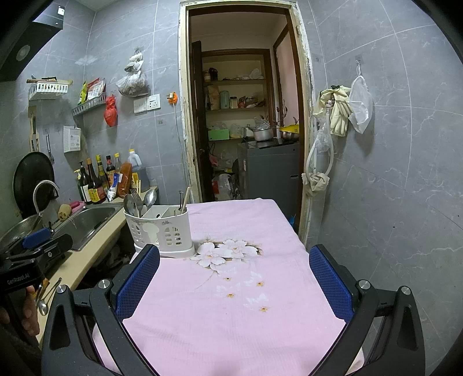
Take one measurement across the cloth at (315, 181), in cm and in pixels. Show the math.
Physical span ≈ 11.3 cm
Opposite edges: (315, 172), (317, 193)
Span in pixels = √((317 - 315)² + (193 - 172)²) = 21 px
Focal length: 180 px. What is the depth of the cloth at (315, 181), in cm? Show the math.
Depth = focal length × physical span / span in pixels = 180 × 11.3 / 21 = 96.9 cm
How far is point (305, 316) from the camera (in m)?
0.25
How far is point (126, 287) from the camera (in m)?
0.07
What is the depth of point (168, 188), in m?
1.03
